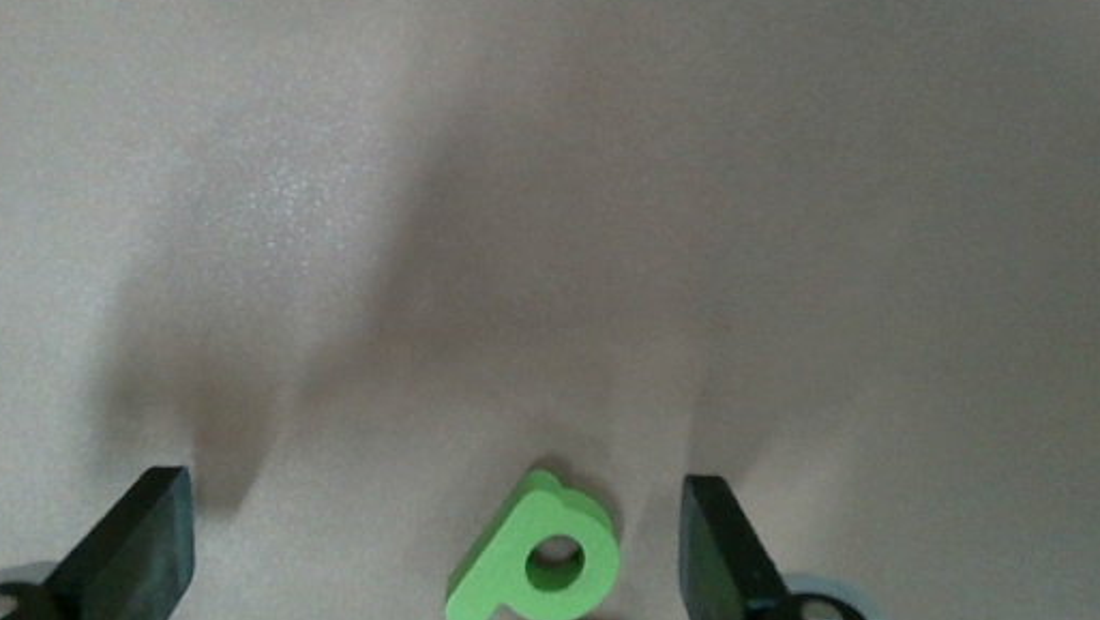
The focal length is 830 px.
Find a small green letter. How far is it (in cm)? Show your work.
Location: (498, 576)
Edges: (482, 532), (589, 612)
Span in the image = sqrt((589 - 482)**2 + (612 - 532)**2) = 134 px
True span ~ 2.5 cm
Depth = focal length * true span / span in the image = 830 * 2.5 / 134 = 15.5 cm
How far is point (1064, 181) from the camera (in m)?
0.15
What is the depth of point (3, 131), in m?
0.14
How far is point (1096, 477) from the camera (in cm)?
16.1
